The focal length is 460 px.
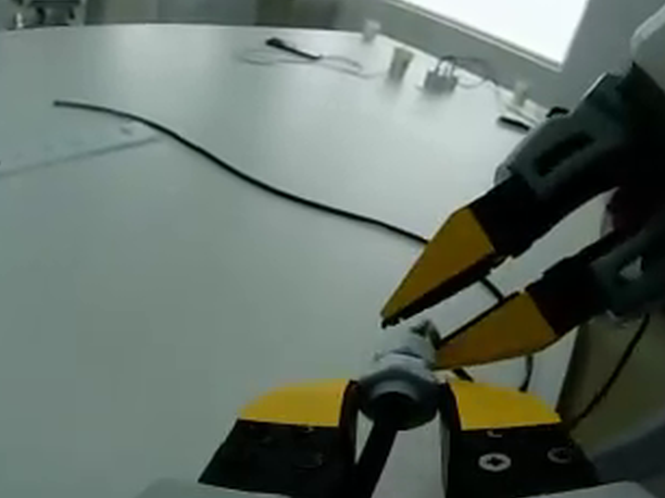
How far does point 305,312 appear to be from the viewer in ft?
1.354

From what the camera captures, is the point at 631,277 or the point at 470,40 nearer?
the point at 631,277

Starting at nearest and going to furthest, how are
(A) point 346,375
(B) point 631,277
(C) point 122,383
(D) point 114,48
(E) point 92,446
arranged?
(B) point 631,277 < (E) point 92,446 < (C) point 122,383 < (A) point 346,375 < (D) point 114,48

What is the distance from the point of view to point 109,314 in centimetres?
34.0

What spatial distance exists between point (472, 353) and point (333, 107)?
2.723 ft

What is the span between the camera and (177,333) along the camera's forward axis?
1.149 ft

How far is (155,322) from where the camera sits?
35.1 cm

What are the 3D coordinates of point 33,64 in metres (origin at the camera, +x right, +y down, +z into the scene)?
(-0.576, -0.309, 0.678)

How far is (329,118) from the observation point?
2.768 ft

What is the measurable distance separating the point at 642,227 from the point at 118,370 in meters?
0.328

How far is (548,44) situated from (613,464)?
7.782 ft

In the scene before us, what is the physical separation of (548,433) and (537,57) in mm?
2479

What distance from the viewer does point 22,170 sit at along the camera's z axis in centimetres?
44.0

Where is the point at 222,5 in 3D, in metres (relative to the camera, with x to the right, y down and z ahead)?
(-0.541, -1.091, 1.865)

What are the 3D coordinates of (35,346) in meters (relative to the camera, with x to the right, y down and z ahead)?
(-0.223, 0.082, 0.288)

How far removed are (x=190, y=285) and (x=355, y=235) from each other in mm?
214

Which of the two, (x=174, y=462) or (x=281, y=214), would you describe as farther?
(x=281, y=214)

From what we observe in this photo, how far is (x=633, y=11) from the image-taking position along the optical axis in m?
1.680

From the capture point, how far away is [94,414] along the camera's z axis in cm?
26.8

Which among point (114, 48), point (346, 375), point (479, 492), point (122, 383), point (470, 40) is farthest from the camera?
point (470, 40)

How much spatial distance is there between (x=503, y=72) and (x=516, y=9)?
0.369 m

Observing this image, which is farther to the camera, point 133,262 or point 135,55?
point 135,55

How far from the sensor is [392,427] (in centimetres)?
11.5
